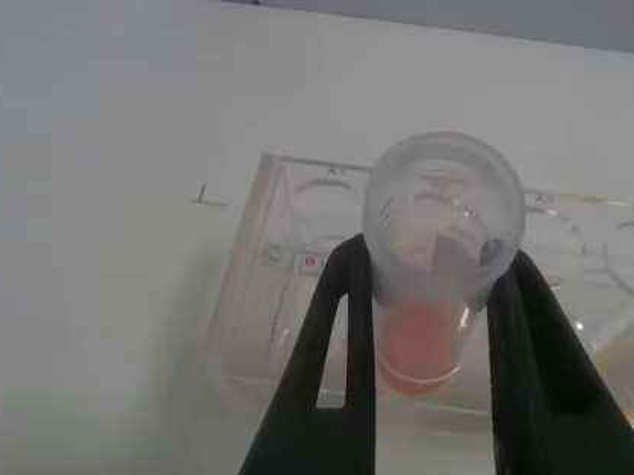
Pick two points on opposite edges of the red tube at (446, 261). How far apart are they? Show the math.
Actual size ≈ 3.0 cm
Opposite edges: (372, 268), (515, 255)
Size in the image = √((515 - 372)² + (268 - 255)²) = 144 px
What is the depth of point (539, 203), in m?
0.258
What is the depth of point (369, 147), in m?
0.276
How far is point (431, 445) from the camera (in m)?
0.202
